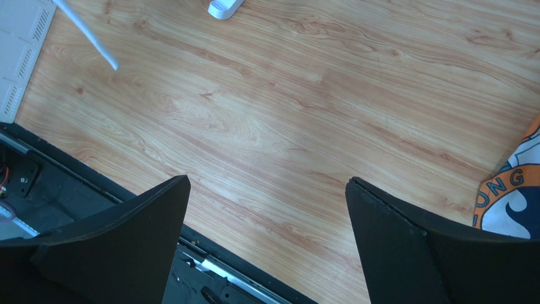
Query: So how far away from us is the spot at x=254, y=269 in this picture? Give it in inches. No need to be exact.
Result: 16 in
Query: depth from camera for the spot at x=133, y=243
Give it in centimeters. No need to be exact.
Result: 9 cm
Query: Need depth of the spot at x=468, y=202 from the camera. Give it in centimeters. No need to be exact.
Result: 35 cm
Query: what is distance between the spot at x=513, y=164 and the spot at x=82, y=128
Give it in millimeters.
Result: 670 mm
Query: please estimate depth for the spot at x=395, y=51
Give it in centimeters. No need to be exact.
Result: 39 cm
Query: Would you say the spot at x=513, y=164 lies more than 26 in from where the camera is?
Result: no
